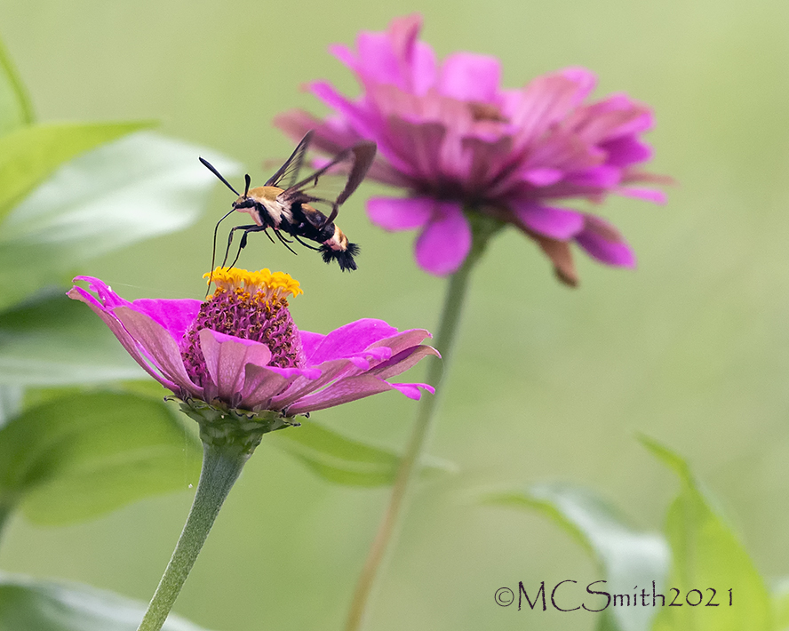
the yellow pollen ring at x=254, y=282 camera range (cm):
24.4
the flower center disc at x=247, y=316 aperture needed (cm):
2.4
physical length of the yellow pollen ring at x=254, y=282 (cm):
1.9
